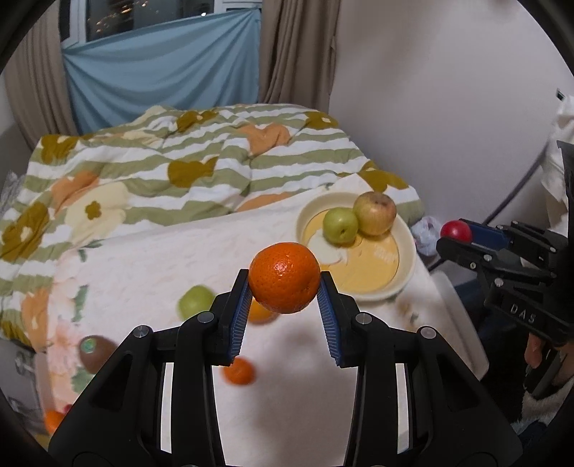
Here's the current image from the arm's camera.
Q: Find out if pixel (148, 268) is farther than 7 inches from the camera
Reply YES or NO.
A: YES
Q: What distance separates pixel (401, 135) from the camera in inches? Answer in a sentence.
A: The depth is 32.4 inches.
Q: Need depth of pixel (111, 323) from the camera. Use inches. Answer in a sentence.
A: I'd say 8.4 inches.
Q: Distance of pixel (236, 199) from the lens in inches? Tell me briefly.
A: Approximately 24.0 inches.
